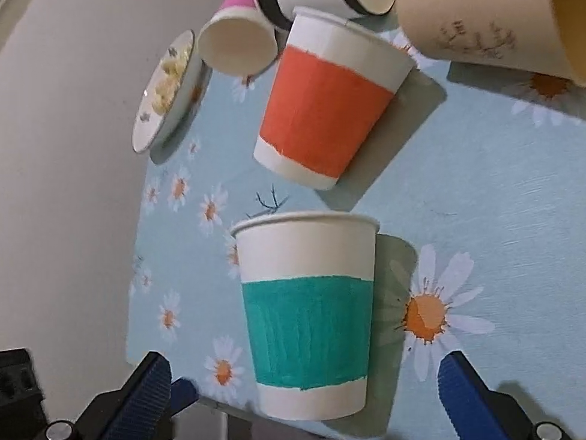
Relative to the teal-banded cup at (307,265), the tan cup at (517,5) is on the right in the image.
For the tan cup at (517,5) to get to the orange-banded cup at (337,76), it must be dragged across the image to the left.
versus the teal-banded cup at (307,265), the tan cup at (517,5) in camera depth: closer
Pushing the orange-banded cup at (337,76) to the tan cup at (517,5) moves it, in depth from the camera, closer
